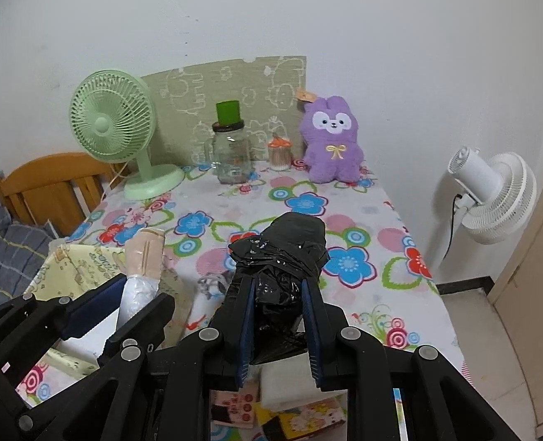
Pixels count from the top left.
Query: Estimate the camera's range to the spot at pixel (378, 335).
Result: 258 millimetres
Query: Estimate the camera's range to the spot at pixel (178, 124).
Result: 642 millimetres
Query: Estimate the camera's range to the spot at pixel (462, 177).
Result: 520 millimetres
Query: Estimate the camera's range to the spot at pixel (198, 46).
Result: 518 millimetres
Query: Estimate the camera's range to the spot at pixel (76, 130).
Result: 419 millimetres
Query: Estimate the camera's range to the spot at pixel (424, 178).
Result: 700 millimetres
